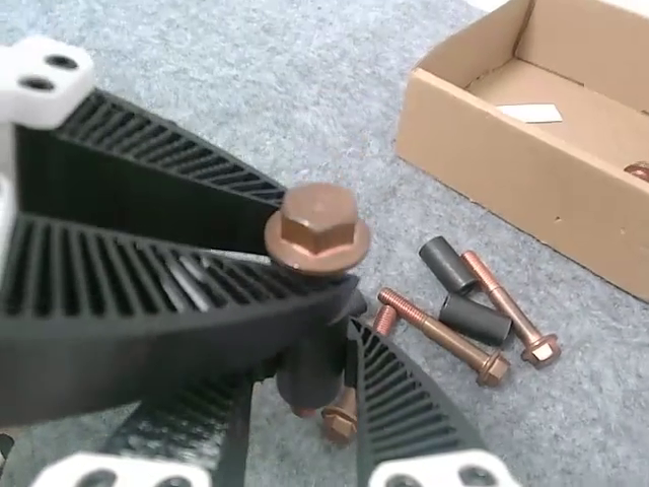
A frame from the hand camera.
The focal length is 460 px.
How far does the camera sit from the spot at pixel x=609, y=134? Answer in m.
0.354 m.

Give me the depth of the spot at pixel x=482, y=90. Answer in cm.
37.8 cm.

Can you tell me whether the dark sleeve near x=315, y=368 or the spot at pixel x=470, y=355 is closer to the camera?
The dark sleeve near x=315, y=368.

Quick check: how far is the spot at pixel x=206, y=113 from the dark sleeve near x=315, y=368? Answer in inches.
10.9 in.

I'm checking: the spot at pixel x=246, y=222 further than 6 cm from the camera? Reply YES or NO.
YES.

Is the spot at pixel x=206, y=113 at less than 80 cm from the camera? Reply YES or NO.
YES.

